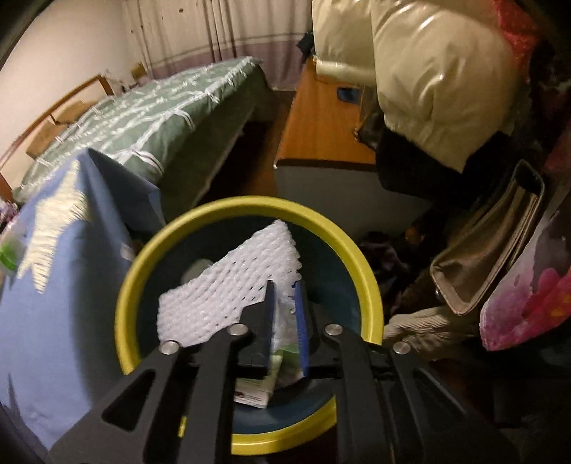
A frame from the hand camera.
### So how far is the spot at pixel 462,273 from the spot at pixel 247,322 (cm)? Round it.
22 cm.

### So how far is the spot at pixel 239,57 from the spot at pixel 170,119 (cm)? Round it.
214 cm.

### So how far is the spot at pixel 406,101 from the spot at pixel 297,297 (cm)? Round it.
16 cm.

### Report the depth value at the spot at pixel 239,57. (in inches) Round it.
79 in.

